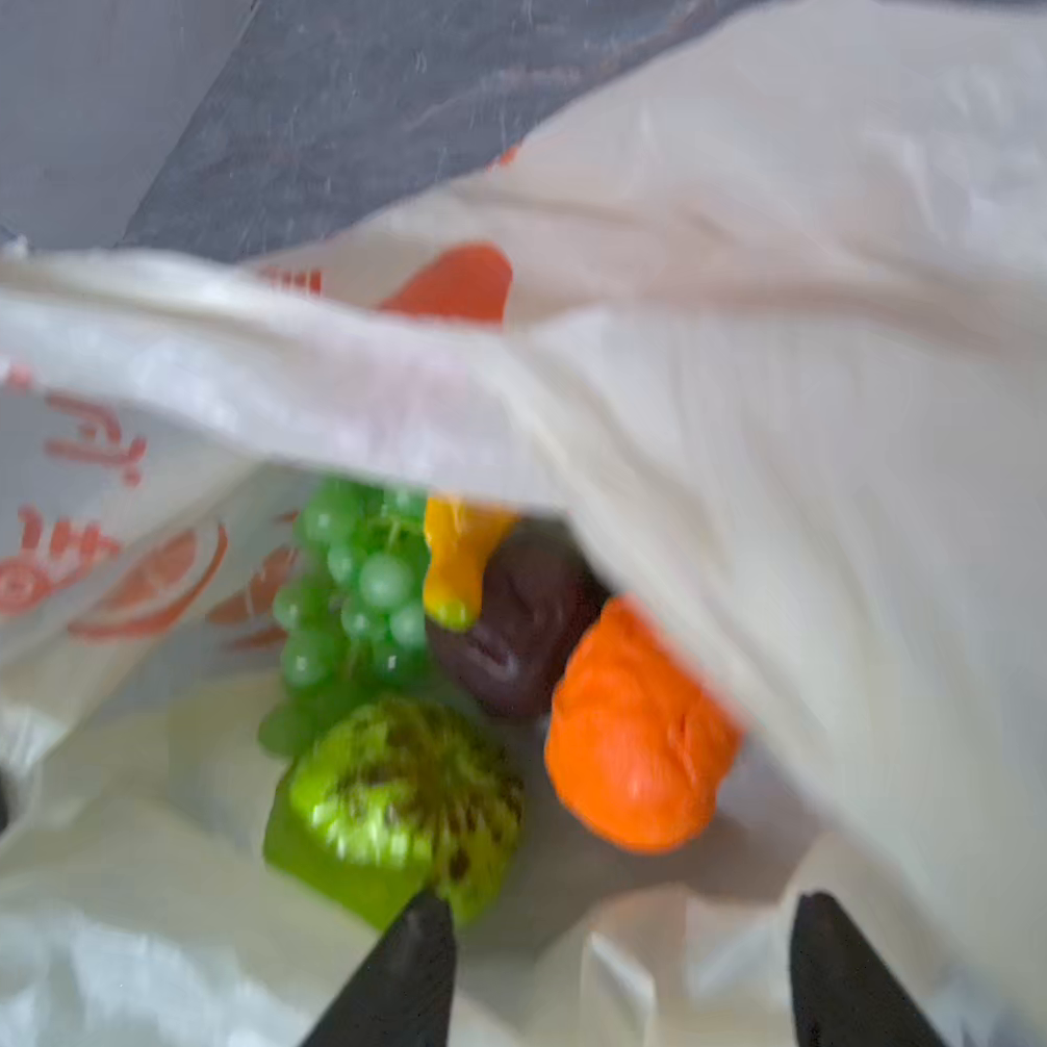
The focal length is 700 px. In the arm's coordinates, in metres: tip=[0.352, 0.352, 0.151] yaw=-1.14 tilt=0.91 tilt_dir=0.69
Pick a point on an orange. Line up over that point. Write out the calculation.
Orange: pixel (630, 741)
Going straight down, the gripper lands at: (756, 876)
Error right in the picture ≈ -0.022 m
Error up in the picture ≈ 0.032 m
Picture right, in the arm's axes = (cos(yaw), sin(yaw)) = (cos(-1.14), sin(-1.14)) = (0.418, -0.909)
Picture up, in the arm's axes = (-sin(yaw), cos(yaw)) = (0.909, 0.418)
Move = error right × picture right + error up × picture up = -0.022 × (0.418, -0.909) + 0.032 × (0.909, 0.418) = (0.020, 0.033) m
Goal = tip + move = (0.352, 0.352) + (0.020, 0.033) = (0.372, 0.385) m
Length of the move = √(0.020² + 0.033²) = 0.039 m
Lined up to begin with (within 0.02 m)? 0.039 ≥ 0.02, so no
